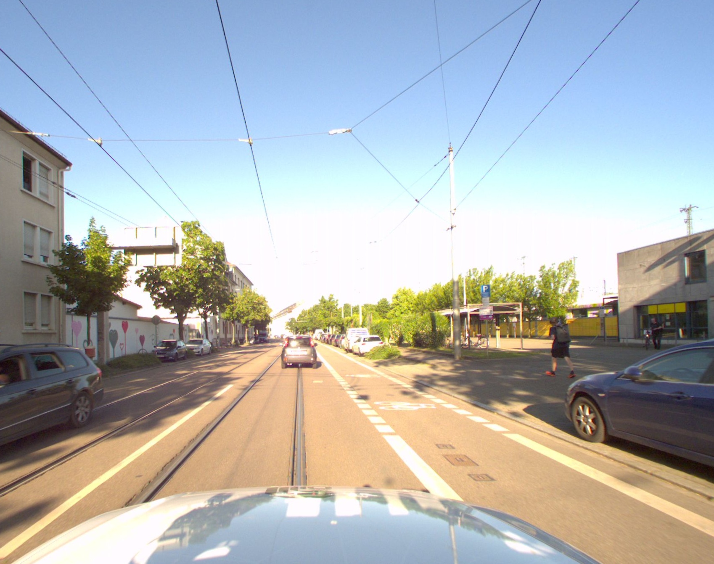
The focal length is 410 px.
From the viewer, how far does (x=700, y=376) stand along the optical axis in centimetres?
470

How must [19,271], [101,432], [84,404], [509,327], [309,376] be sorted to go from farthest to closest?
1. [509,327]
2. [19,271]
3. [309,376]
4. [84,404]
5. [101,432]

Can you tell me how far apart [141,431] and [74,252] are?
13824mm

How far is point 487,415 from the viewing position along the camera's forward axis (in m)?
7.86

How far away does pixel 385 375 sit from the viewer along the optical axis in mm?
15489

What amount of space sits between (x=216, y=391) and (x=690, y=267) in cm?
3033

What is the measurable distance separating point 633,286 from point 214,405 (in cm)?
3330

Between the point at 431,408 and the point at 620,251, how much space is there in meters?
31.3

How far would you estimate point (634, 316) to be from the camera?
32.5m

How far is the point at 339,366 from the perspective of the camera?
760 inches

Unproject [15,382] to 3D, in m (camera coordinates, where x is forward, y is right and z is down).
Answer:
(4.78, -4.65, 1.32)

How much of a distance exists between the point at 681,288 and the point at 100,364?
33.2m

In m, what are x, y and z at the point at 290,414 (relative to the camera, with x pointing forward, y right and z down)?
(7.39, -1.28, 2.47)

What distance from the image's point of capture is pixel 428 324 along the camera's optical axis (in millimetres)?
27424

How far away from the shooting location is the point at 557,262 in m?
45.7

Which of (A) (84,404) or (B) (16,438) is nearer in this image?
(B) (16,438)

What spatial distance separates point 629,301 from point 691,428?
1281 inches

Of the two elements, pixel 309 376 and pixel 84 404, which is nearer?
pixel 84 404

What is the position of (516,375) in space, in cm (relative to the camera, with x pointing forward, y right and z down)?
(1346, 484, 296)

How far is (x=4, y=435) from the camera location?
14.7ft

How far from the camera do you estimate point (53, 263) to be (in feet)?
59.7

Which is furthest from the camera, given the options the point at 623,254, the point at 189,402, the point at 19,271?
the point at 623,254
